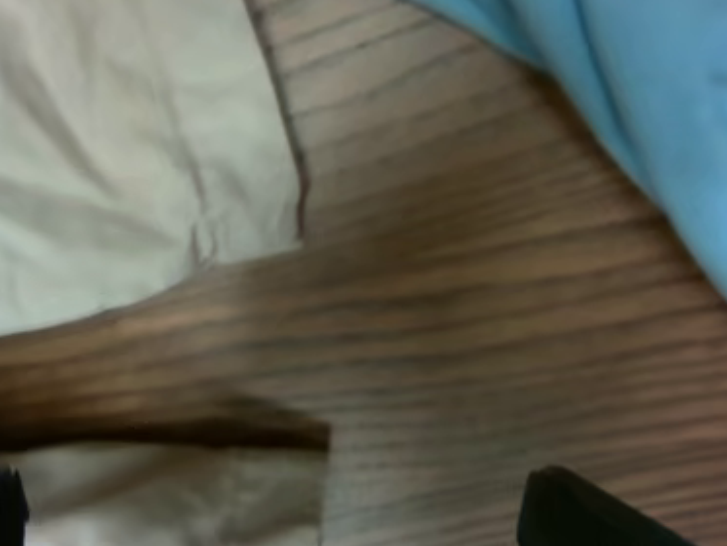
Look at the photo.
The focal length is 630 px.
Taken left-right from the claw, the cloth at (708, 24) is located 97 mm to the right.
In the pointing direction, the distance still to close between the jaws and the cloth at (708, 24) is 78 mm.
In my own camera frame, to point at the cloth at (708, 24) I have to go up.
